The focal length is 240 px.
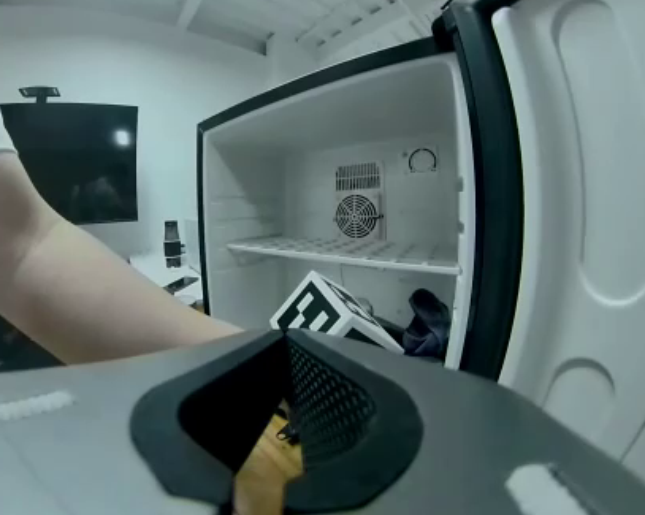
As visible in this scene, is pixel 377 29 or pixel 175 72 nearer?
pixel 175 72

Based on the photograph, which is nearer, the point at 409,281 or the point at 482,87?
the point at 482,87

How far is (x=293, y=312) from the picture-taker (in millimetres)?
206

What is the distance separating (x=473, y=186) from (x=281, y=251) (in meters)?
0.25

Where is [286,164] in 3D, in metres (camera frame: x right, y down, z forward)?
(-0.080, -0.211, 0.507)

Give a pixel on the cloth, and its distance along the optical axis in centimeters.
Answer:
(430, 317), 27.9 centimeters

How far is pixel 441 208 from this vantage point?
36.9 centimetres

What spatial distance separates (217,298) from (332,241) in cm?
23.4

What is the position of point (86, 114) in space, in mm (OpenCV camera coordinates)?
(-1335, -758, 803)

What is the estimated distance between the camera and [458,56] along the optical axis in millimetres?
123

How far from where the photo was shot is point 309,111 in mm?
271

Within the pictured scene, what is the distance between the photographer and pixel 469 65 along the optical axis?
0.369ft

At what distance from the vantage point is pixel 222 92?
167.0 centimetres

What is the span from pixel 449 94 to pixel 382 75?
3.54 inches

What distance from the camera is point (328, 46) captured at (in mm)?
2027

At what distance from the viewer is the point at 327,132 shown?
35.4cm

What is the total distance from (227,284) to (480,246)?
1.289 feet

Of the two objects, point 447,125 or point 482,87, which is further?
point 447,125
